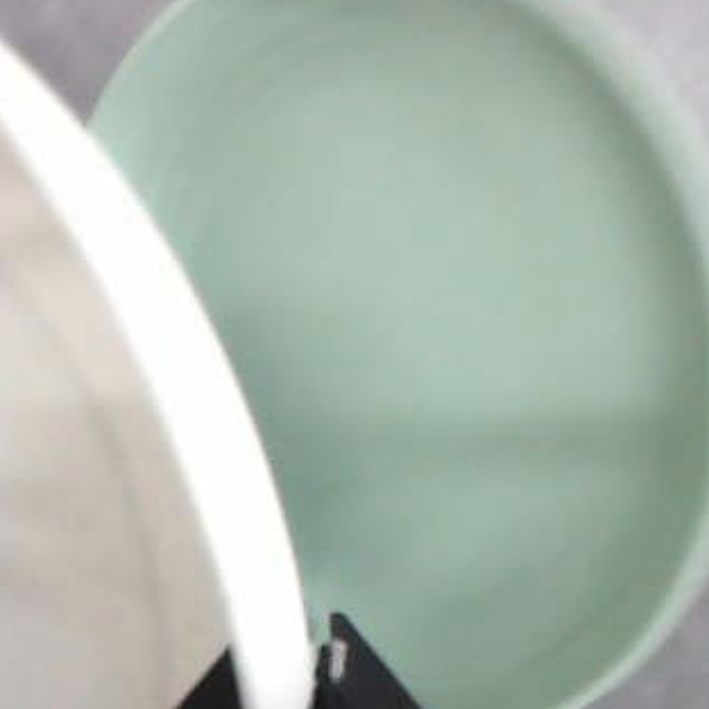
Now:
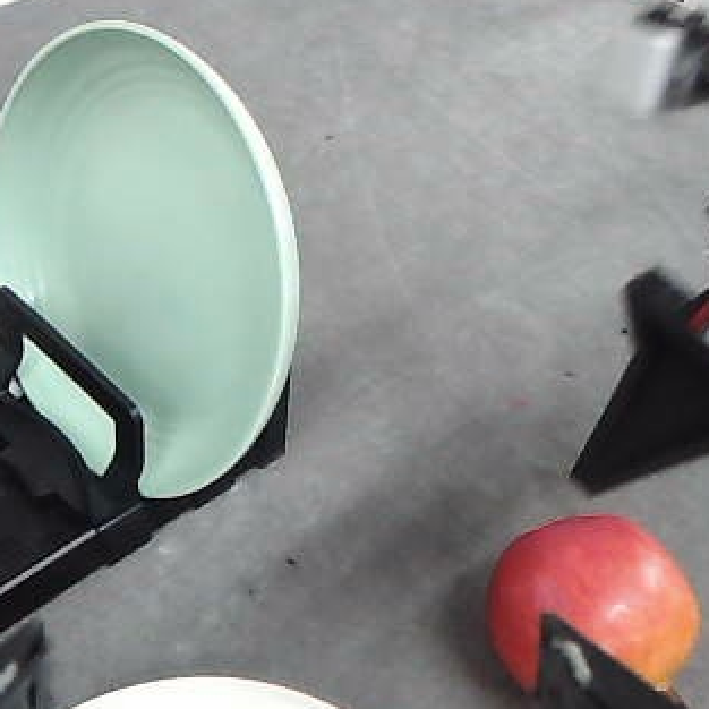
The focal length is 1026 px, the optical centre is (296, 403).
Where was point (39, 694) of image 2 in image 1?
on the gripper
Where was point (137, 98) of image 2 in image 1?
[449, 101]
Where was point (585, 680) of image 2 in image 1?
on the gripper
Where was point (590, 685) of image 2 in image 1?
on the gripper
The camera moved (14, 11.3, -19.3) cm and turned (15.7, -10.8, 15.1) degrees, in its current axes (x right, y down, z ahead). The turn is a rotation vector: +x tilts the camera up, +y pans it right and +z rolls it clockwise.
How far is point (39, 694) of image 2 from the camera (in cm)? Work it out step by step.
Match in image 1: it moves with the camera, so can't triangulate
Depth by eye ≈ 11.4 cm
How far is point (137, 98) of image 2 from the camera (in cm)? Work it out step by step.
Match in image 1: (449, 101)
Lens distortion: small
Without the rotation = (449, 101) rotated by (-15.7, 10.8, -15.1) degrees = (593, 328)
Parallax in x = 593 - 137 = 456 px
Pixels from centre = 593 - 296 = 297 px
Depth = (focal length × move right - pixels from centre × move ahead) / parallax = (1026 × 14 - 297 × (-19.3)) / 456 = (14364 - (-5732.1)) / 456 = 20096.1 / 456 = 44.1 cm
